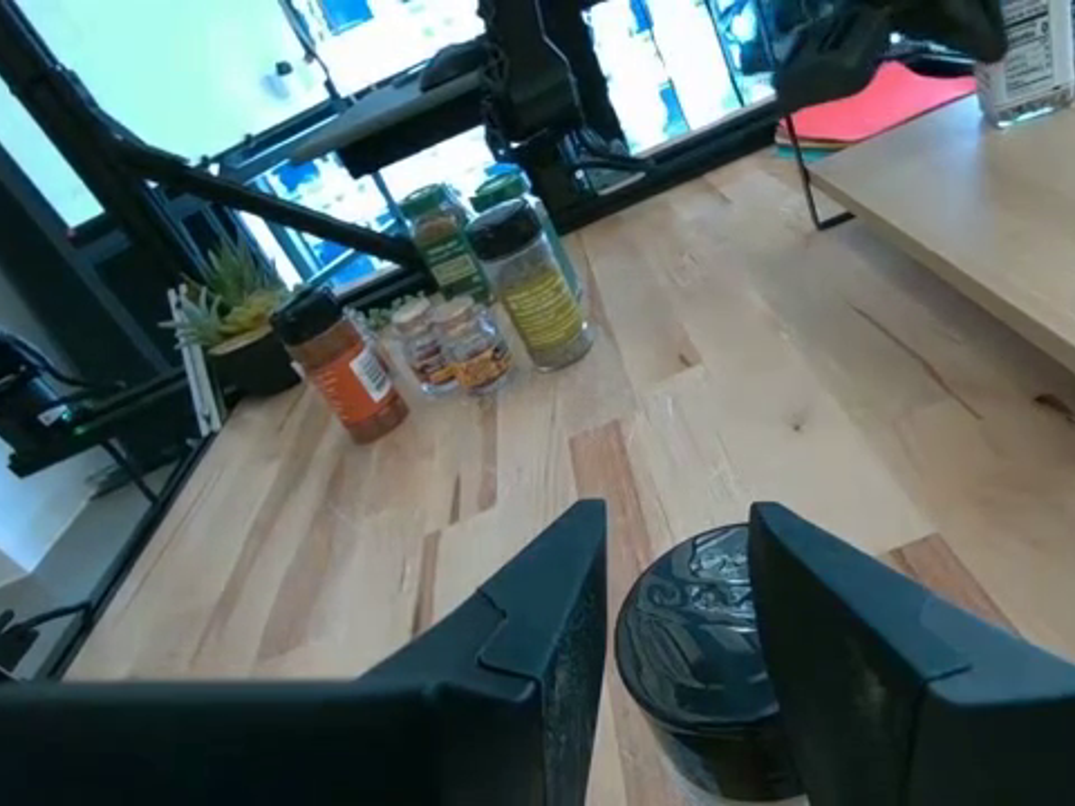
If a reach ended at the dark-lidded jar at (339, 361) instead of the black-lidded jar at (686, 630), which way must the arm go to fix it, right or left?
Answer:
right
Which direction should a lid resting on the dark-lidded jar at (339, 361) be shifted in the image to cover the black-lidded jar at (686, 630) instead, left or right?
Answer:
right
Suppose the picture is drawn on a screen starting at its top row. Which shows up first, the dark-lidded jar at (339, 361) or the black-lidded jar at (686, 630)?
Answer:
the dark-lidded jar
